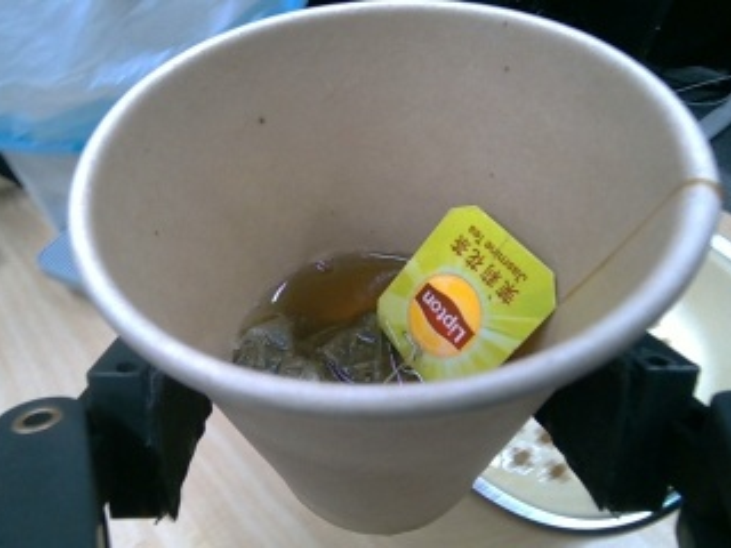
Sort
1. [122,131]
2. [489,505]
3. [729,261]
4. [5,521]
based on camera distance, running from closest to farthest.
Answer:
[5,521] → [122,131] → [489,505] → [729,261]

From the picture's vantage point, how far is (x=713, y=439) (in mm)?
67

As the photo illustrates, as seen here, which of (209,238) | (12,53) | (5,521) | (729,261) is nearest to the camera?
(5,521)

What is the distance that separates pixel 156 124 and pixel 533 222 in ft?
0.222

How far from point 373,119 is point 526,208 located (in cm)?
3.4

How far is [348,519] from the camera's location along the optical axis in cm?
9.5

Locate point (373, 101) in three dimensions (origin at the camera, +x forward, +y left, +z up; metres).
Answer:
(0.096, -0.001, 0.033)

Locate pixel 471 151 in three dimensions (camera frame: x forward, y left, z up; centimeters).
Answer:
(9.7, -2.0, 2.3)

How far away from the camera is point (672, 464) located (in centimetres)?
7.5

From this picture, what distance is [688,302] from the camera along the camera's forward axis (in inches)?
13.34

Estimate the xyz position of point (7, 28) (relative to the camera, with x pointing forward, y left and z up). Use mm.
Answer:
(190, 146, 101)

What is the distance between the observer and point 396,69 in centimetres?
9.2

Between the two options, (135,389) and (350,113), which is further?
(350,113)

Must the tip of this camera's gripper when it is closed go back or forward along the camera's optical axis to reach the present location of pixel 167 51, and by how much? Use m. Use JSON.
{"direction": "forward", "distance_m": 0.087}

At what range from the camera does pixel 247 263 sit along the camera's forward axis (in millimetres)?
110

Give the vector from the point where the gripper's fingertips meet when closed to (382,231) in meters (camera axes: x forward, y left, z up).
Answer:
(0.016, -0.005, 0.017)

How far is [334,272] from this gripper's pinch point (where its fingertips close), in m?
0.021

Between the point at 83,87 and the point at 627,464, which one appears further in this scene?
the point at 83,87

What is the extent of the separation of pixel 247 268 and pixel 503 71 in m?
0.065

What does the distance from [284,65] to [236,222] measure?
31mm

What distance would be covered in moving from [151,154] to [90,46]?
0.157 meters

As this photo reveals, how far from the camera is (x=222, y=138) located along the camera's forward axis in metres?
0.088

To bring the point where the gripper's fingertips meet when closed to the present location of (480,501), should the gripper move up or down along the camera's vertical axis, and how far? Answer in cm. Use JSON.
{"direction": "down", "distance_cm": 10.4}

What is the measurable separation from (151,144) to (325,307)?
6.0 cm

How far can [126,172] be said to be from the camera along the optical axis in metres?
0.070

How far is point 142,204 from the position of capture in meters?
0.073

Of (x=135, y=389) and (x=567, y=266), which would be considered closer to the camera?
(x=135, y=389)
